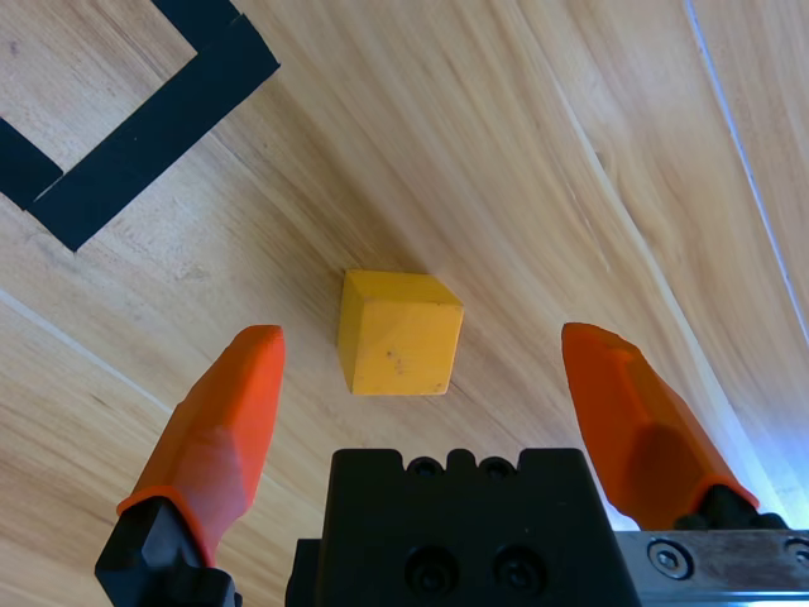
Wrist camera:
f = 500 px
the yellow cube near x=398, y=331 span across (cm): 5.2
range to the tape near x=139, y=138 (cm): 17.4
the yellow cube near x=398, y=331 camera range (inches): 7.4
